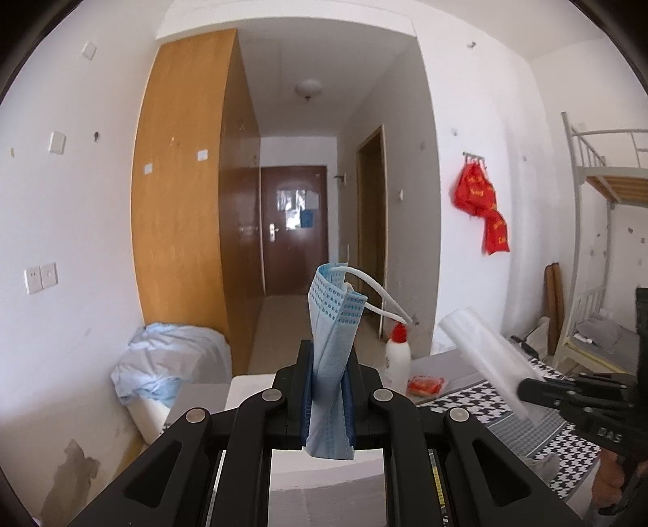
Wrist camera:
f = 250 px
dist the surface at 370,110 to the blue face mask at 332,324? Roughly is fine.

2.8m.

dist the surface at 365,181 to the surface at 297,82? Roughly is fine.

1.4m.

dist the surface at 345,218 to the surface at 340,247? Roughly is fine.

0.5m.

dist the surface at 521,275 to the surface at 170,215? Roughly is fine.

2.5m.

